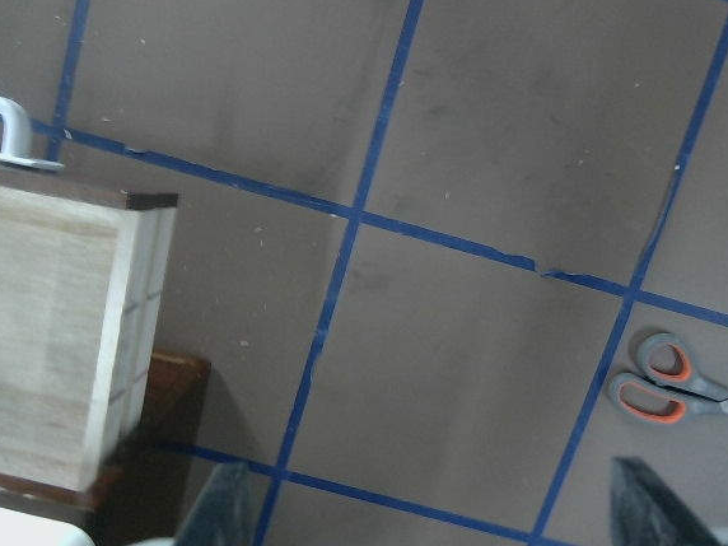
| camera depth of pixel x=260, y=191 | 0.476 metres. |
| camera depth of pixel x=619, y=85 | 0.451 metres. |
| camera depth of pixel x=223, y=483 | 0.136 metres. |
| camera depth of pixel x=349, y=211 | 0.477 metres. |
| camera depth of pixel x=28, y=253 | 0.362 metres. |
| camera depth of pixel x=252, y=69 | 0.456 metres. |
